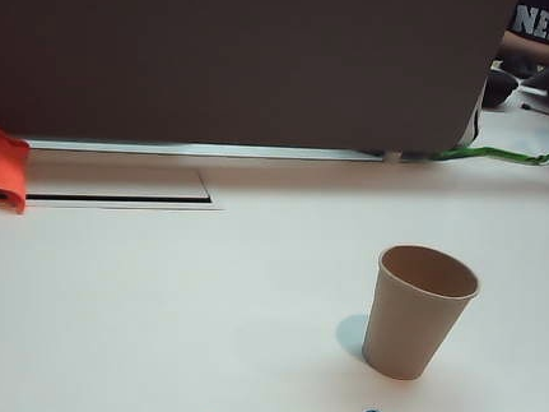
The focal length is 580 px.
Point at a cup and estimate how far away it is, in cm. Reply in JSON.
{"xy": [412, 295], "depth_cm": 43.4}
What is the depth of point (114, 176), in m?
0.727
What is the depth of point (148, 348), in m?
0.472
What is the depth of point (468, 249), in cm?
69.3
